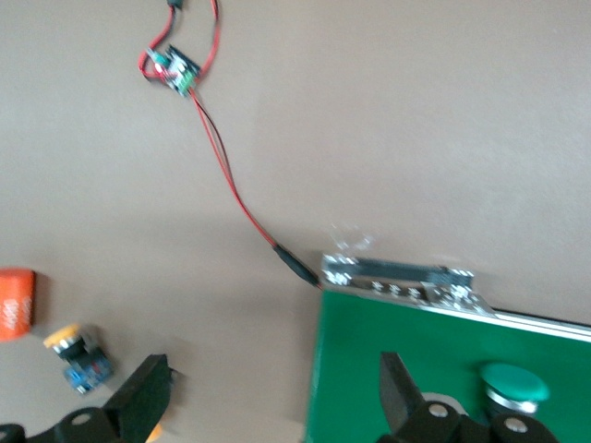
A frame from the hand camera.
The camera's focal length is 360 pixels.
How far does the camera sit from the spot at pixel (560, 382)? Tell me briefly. About 251 mm.
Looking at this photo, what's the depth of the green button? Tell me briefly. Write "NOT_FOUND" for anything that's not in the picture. Depth: 252 mm.
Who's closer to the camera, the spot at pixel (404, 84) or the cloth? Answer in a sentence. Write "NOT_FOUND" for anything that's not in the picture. NOT_FOUND
